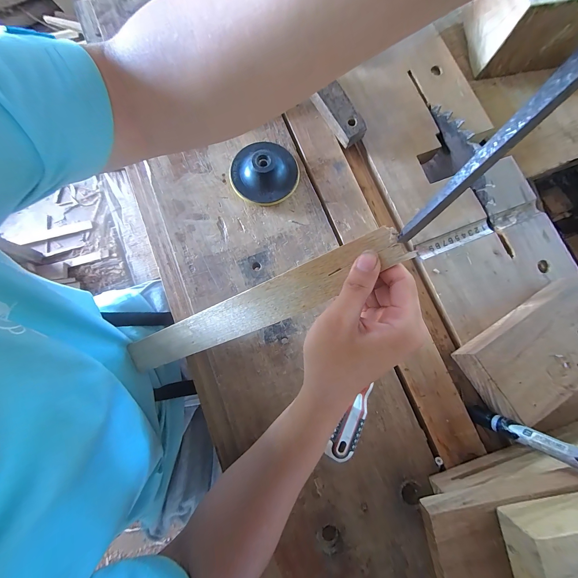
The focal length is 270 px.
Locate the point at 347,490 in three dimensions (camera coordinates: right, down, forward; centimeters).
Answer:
(6.5, 22.4, 29.6)

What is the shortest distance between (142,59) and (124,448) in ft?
1.087

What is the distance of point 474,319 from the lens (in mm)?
333

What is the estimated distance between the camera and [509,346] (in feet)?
0.948

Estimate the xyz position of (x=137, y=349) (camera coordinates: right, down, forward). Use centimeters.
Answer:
(-19.2, 7.7, 33.7)

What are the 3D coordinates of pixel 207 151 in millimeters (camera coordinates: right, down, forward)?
(-113, -189, 366)

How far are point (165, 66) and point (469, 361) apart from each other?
1.237ft

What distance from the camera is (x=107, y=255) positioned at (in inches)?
50.23

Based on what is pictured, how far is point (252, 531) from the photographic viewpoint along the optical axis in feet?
0.735

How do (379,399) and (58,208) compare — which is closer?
(379,399)

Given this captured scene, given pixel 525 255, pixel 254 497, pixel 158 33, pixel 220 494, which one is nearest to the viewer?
pixel 158 33

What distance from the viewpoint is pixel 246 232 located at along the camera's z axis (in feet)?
1.131

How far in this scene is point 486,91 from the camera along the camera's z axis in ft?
1.432

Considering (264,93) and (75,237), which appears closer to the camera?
(264,93)

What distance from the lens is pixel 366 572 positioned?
27.9 centimetres

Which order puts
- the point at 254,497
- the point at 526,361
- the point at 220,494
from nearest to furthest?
the point at 254,497 < the point at 220,494 < the point at 526,361

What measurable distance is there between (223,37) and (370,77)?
1.174 ft

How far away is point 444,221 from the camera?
354mm

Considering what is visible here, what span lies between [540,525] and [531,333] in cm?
18.0

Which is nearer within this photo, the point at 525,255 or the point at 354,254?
the point at 354,254

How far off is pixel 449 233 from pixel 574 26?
343 mm

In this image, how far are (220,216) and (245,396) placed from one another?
22.8 centimetres

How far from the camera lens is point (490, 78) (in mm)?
437
